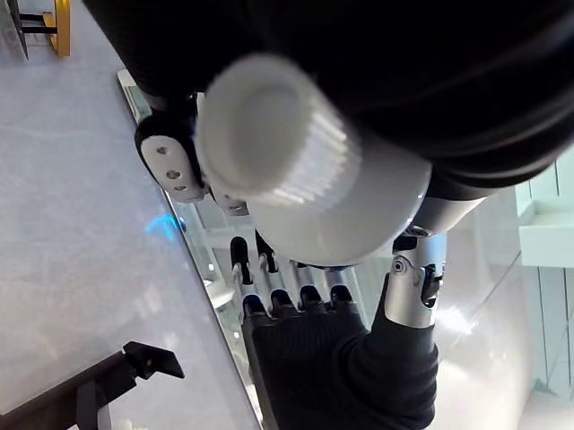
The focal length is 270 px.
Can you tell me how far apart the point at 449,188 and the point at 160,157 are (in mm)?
98

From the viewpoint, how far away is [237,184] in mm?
70

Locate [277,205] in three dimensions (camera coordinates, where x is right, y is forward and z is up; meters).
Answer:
(-0.005, 0.077, 0.006)

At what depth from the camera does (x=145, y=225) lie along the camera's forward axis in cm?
39.8

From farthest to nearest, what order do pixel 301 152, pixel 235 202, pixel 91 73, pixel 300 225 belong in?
pixel 91 73
pixel 235 202
pixel 300 225
pixel 301 152

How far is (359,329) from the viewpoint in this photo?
0.190 m

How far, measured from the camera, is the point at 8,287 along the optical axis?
0.996 ft

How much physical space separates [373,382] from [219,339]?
0.370m

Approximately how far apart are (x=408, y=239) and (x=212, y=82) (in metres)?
0.137

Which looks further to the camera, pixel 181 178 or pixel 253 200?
pixel 181 178

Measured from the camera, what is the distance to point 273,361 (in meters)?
0.163

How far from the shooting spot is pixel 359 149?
0.068 m

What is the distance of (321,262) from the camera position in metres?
0.084

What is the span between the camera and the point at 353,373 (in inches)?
6.24

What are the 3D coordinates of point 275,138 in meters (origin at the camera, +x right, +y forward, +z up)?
(-0.004, 0.060, 0.019)

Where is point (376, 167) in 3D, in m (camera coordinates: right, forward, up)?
(0.022, 0.070, 0.015)

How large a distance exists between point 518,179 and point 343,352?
140 mm

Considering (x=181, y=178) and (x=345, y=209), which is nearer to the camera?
(x=345, y=209)

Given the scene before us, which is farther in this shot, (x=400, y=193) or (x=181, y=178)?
(x=181, y=178)

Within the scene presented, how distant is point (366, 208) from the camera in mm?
72

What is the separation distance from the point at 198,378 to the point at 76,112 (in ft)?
1.394

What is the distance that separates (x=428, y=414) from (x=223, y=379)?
0.398 m

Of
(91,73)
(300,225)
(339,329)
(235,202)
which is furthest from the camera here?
(91,73)
